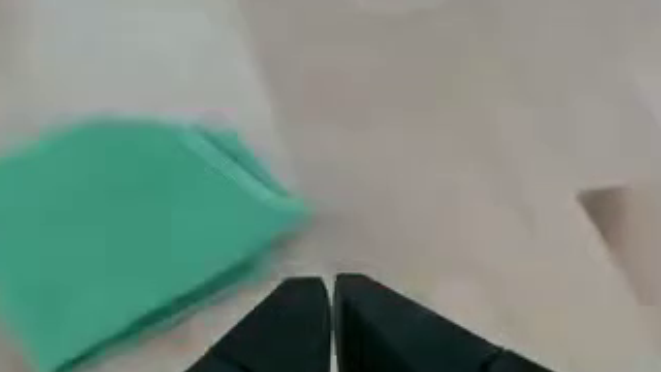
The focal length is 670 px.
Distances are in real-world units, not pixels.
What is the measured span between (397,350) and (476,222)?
168 millimetres

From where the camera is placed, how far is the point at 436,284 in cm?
22.4

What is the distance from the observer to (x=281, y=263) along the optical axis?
0.737ft

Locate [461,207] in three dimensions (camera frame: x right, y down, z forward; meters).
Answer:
(0.044, 0.008, 0.239)

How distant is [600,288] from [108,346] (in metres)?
0.159

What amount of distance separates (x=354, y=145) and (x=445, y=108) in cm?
3.8

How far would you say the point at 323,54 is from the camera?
0.269 metres

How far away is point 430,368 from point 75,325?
0.552 feet

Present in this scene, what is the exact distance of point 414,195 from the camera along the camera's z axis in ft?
0.788

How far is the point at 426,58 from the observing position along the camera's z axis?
0.889 ft

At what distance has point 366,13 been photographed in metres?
0.281

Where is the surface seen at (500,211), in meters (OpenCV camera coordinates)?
(0.057, 0.009, 0.239)

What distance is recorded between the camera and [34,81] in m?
0.254

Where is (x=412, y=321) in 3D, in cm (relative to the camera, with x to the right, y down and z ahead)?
(1.0, 1.6, 8.3)

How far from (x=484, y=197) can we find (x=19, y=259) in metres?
0.162

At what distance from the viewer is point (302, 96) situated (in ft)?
0.849

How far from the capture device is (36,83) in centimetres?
25.3

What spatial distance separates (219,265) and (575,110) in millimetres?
144
